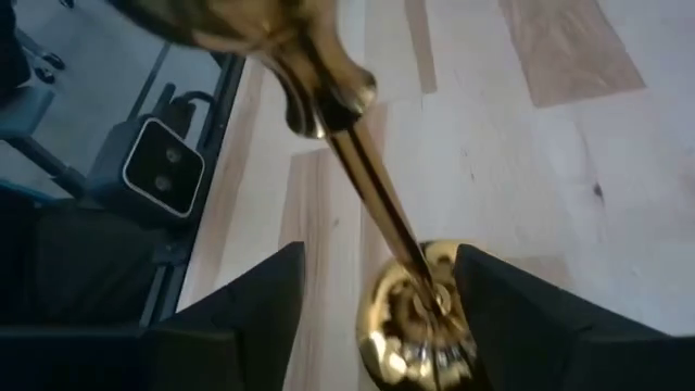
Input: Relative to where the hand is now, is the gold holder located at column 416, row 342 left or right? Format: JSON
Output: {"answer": "right"}
